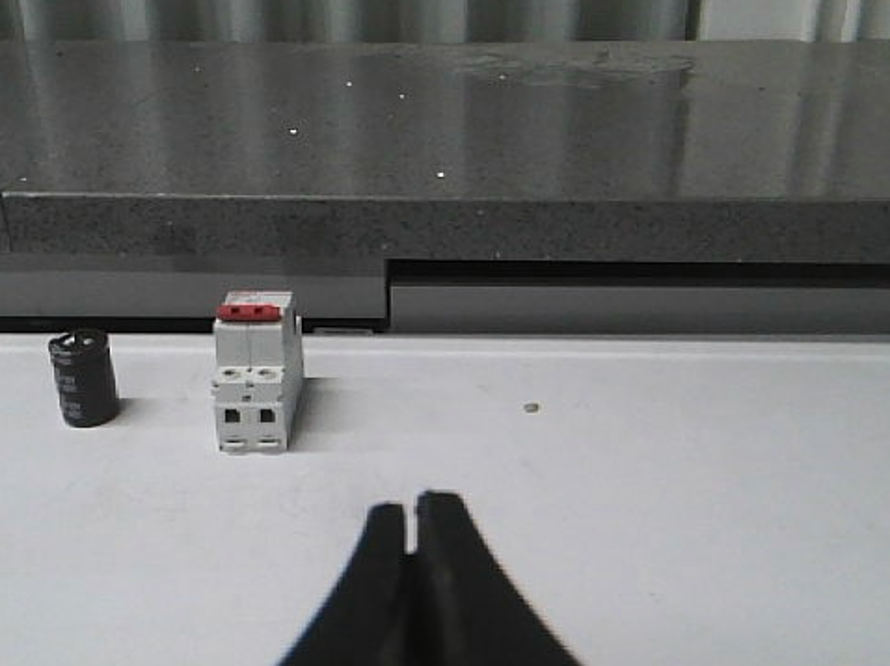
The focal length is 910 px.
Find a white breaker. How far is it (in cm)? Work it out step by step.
Pixel: (257, 332)
Opposite edges: (257, 293), (257, 451)
Size in pixels = 451 - 293 = 158 px
Actual size ≈ 8.1 cm
Depth = focal length · actual size / size in pixels = 910 · 8.1 / 158 = 46.7 cm
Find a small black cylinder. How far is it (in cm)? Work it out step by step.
Pixel: (80, 358)
Opposite edges: (76, 332), (94, 425)
Size in pixels = √((94 - 76)² + (425 - 332)²) = 95 px
Actual size ≈ 5.1 cm
Depth = focal length · actual size / size in pixels = 910 · 5.1 / 95 = 48.9 cm
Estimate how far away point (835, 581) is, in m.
0.385
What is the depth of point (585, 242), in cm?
54.6
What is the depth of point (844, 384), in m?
0.533
